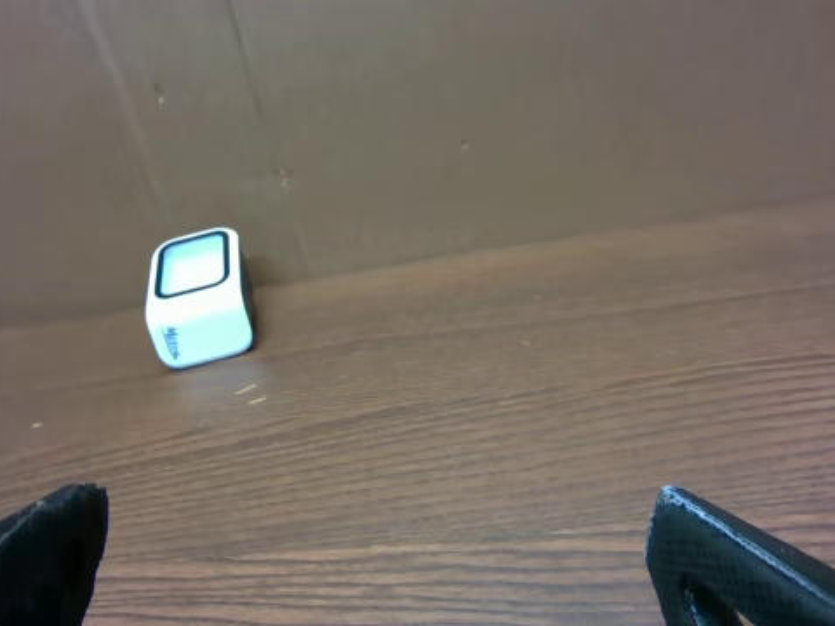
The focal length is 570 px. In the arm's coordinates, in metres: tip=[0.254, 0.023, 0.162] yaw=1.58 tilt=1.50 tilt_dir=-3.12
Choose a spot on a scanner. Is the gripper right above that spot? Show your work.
Scanner: pixel (199, 299)
Going straight down, the gripper lands: below the image
Offset right in the image ~ -0.186 m
Offset up in the image ~ 0.379 m
Image right, in the arm's axes = (cos(yaw), sin(yaw)) = (cos(1.58), sin(1.58)) = (-0.009, 1.000)
Image up, in the arm's axes = (-sin(yaw), cos(yaw)) = (-1.000, -0.009)
Move = offset right * image right + offset up * image up = -0.186 * (-0.009, 1.000) + 0.379 * (-1.000, -0.009) = (-0.377, -0.189) m
New position = tip + move = (0.254, 0.023) + (-0.377, -0.189) = (-0.123, -0.166) m
Distance to move = sqrt((-0.377)**2 + (-0.189)**2) = 0.422 m
Lined up (within 0.02 m)? 0.422 >= 0.02, so no
